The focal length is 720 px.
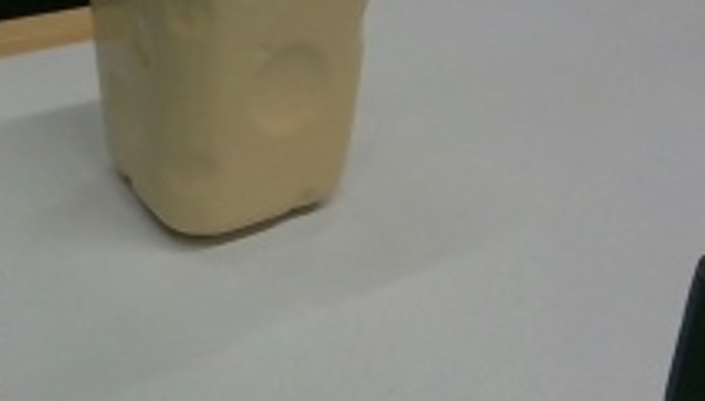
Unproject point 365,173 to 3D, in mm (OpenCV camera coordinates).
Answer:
(5, -11, 329)

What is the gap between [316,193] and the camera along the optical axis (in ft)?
0.953

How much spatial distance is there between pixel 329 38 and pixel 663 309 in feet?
0.519

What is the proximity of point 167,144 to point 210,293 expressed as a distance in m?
0.055

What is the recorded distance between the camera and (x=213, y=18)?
218 millimetres

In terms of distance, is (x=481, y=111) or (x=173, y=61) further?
(x=481, y=111)

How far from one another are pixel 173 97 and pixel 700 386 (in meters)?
0.184

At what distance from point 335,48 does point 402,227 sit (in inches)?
3.27

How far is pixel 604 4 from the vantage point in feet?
1.761

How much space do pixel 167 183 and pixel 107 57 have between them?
5.3cm

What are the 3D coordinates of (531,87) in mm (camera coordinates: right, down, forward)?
(96, -61, 417)

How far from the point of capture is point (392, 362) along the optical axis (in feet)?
0.785

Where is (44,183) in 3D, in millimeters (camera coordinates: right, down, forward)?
(-131, -7, 294)

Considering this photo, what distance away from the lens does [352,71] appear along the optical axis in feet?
0.870

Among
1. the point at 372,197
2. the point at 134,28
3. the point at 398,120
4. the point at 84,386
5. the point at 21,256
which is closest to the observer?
the point at 84,386

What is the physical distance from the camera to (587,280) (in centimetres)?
28.8

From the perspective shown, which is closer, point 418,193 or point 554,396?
point 554,396

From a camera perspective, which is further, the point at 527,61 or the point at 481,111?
the point at 527,61

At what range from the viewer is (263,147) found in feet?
0.843

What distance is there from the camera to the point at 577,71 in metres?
0.442

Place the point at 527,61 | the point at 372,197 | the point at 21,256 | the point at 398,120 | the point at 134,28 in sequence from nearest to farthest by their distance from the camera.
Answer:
the point at 134,28 < the point at 21,256 < the point at 372,197 < the point at 398,120 < the point at 527,61

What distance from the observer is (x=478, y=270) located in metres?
0.285

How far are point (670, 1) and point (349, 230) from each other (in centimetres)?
37.4
